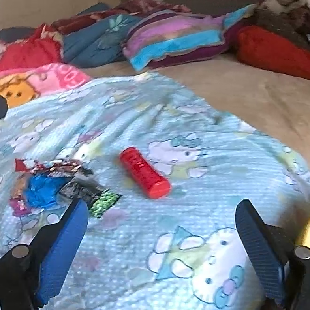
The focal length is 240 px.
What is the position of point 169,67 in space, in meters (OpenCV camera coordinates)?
(0.047, -0.293, 0.783)

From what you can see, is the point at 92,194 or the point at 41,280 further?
the point at 92,194

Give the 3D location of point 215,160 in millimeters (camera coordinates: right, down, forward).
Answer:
(91, 9, 358)

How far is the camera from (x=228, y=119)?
1.448 feet

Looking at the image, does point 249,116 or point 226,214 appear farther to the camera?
point 249,116

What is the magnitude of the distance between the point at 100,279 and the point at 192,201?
0.149 m

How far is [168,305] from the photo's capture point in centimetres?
20.2

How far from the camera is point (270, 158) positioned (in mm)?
350

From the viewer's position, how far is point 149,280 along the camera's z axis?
0.222 metres

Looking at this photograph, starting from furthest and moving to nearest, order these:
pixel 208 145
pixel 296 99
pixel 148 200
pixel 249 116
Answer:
pixel 296 99 > pixel 249 116 > pixel 208 145 > pixel 148 200

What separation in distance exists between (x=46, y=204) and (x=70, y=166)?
72 mm

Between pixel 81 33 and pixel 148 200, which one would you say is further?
pixel 81 33

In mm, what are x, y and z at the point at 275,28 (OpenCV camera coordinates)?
(428, -445, 695)

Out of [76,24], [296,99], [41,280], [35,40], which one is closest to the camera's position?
[41,280]

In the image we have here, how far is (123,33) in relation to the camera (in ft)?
2.989

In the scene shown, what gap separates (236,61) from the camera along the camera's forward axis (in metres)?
0.832

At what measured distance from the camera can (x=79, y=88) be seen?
613mm

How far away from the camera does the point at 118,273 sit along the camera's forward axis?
0.751 ft

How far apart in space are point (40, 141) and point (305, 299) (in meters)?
0.456

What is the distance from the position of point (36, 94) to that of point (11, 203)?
0.397 meters

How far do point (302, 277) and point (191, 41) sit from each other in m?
0.827

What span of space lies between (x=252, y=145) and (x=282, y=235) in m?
0.310

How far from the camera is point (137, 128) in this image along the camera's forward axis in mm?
448
